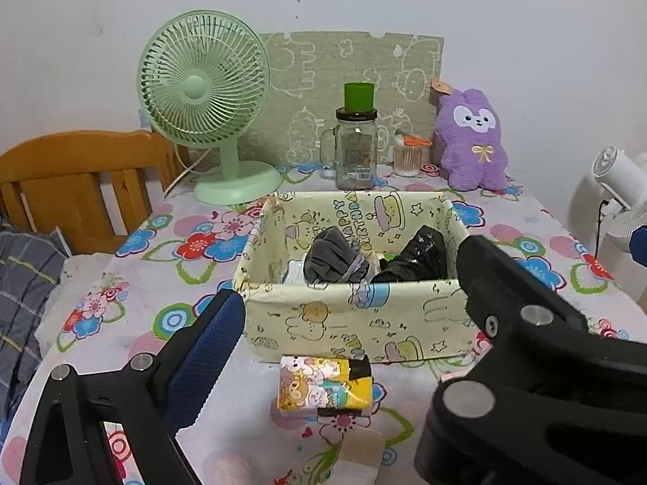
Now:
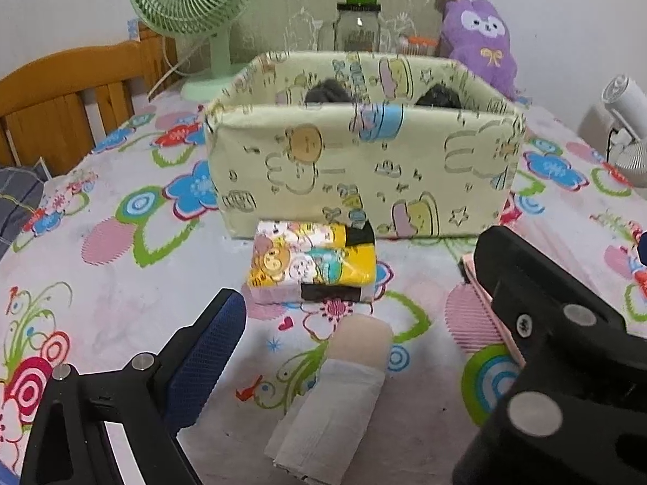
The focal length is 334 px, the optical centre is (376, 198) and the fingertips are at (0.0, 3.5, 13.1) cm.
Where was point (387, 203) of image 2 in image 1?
[381, 343]
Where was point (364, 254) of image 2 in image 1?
[363, 385]
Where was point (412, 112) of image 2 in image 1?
[396, 287]
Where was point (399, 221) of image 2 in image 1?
[391, 353]
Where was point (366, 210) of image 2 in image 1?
[364, 349]
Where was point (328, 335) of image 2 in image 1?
[338, 441]
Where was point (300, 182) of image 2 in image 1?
[313, 333]
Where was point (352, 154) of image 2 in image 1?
[351, 316]
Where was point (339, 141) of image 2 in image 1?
[341, 309]
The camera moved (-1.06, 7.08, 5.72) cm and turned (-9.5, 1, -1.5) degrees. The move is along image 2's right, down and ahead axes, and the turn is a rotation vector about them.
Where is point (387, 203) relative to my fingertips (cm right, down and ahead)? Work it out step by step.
In image 1: (381, 343)
Lens distortion: too large to triangulate
Depth ≈ 20.9 cm
Right of the camera = (x − centre x) × depth ÷ focal length = (387 − 376) × 20.9 ÷ 334 = 0.7 cm
Down from the camera = (y − centre y) × depth ÷ focal length = (203 − 198) × 20.9 ÷ 334 = 0.3 cm
From the fingertips = (right, down, depth) − fingertips = (0.7, 0.3, 20.9) − (0.0, 3.5, 13.1) = (0.7, -3.2, 7.8) cm
Between the fingers? no
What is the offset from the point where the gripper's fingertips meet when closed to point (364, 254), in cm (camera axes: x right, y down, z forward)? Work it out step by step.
In image 1: (363, 385)
Lens distortion: too large to triangulate
Depth ≈ 18.8 cm
Right of the camera = (x − centre x) × depth ÷ focal length = (364 − 376) × 18.8 ÷ 334 = -0.7 cm
Down from the camera = (y − centre y) × depth ÷ focal length = (254 − 198) × 18.8 ÷ 334 = 3.2 cm
From the fingertips = (right, down, depth) − fingertips = (-0.7, 3.2, 18.8) − (0.0, 3.5, 13.1) = (-0.7, -0.3, 5.7) cm
Between the fingers? no
